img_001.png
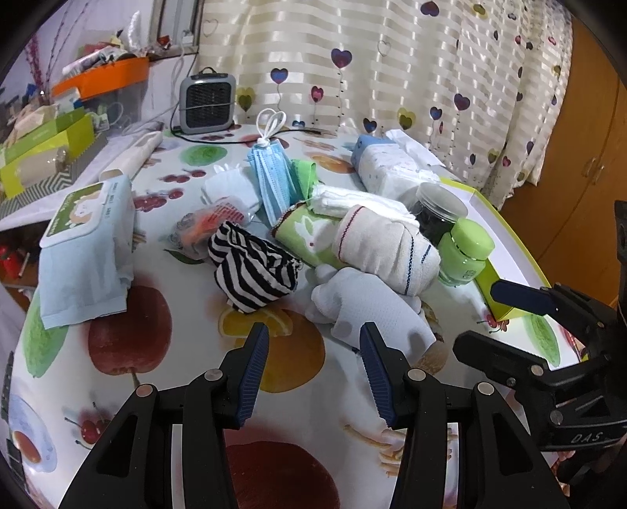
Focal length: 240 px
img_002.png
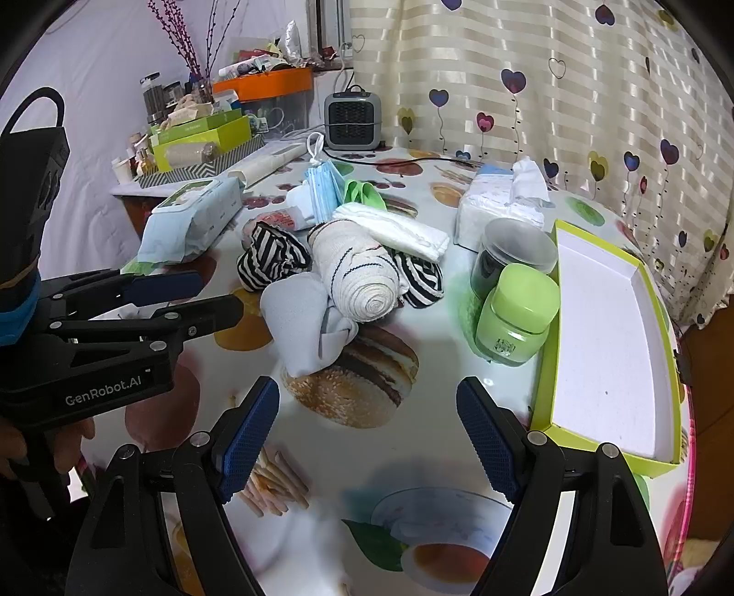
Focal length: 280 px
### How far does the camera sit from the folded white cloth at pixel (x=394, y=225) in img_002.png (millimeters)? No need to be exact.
The distance between the lens and the folded white cloth at pixel (x=394, y=225) in img_002.png is 220mm.

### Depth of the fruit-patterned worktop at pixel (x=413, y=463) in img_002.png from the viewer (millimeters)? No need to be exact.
The camera is separated from the fruit-patterned worktop at pixel (x=413, y=463) in img_002.png by 152mm.

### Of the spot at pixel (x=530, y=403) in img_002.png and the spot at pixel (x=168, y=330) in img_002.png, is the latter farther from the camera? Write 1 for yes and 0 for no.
0

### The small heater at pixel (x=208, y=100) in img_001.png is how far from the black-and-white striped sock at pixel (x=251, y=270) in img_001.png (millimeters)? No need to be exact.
The black-and-white striped sock at pixel (x=251, y=270) in img_001.png and the small heater at pixel (x=208, y=100) in img_001.png are 431mm apart.

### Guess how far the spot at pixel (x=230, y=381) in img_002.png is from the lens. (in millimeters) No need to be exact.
The range from the camera to the spot at pixel (x=230, y=381) in img_002.png is 190mm.

